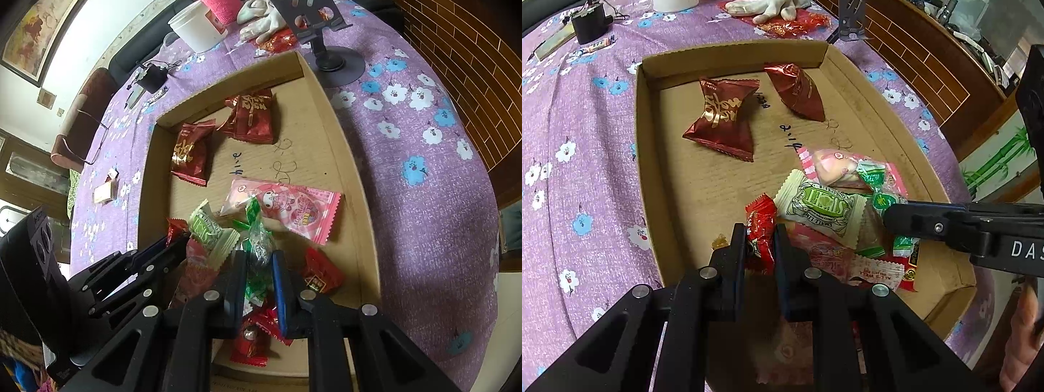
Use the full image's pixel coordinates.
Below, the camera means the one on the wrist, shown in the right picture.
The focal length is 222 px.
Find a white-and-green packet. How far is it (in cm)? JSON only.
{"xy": [818, 208], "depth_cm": 12.1}
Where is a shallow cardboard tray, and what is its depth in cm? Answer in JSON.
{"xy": [642, 140], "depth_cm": 13.1}
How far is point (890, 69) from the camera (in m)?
0.25
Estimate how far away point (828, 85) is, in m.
0.23
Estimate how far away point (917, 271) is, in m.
0.14
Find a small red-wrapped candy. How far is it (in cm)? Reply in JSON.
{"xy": [761, 230], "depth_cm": 11.1}
